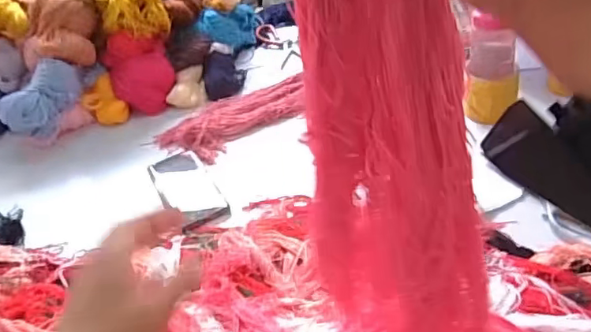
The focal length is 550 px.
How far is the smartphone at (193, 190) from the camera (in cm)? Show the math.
Opposite edges: (169, 155), (203, 225)
Real size across the line of sight ≈ 11.2 cm
Size in pixels = √((203 - 169)² + (225 - 155)²) = 78 px
Distance from the camera = focal length · real size / size in pixels = 550 · 11.2 / 78 = 79.0 cm
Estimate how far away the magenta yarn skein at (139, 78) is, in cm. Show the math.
Opposite edges: (141, 37), (141, 114)
Real size across the line of sight ≈ 14.1 cm
Size in pixels = 114 - 37 = 77 px
Distance from the camera = focal length · real size / size in pixels = 550 · 14.1 / 77 = 100.7 cm
